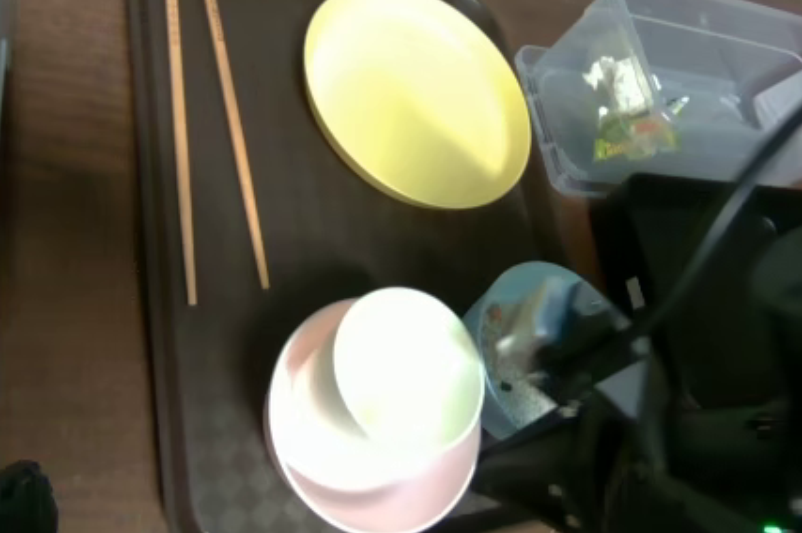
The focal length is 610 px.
Depth-wise, along the approach, the wooden chopstick at pixel (243, 181) lies in front of the fingers by 287mm.
Moving straight along its axis, the tool tip reaches the level of the plate at pixel (416, 91) after 397mm.
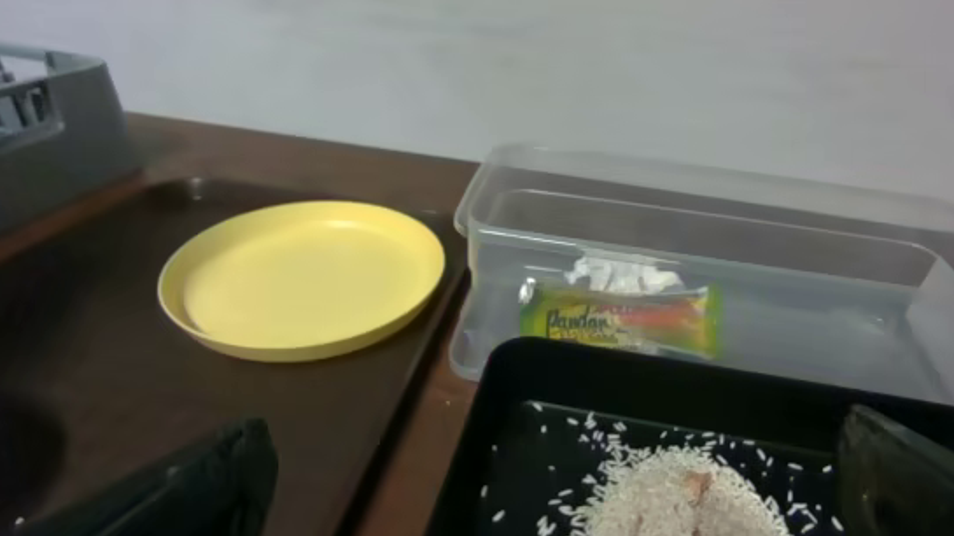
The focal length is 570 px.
Depth-wise, along the approach, the black tray at pixel (678, 398) lies in front of the fingers by 175mm.
Moving straight along its axis, the tool tip reaches the level of the plate at pixel (308, 275) after 289mm.
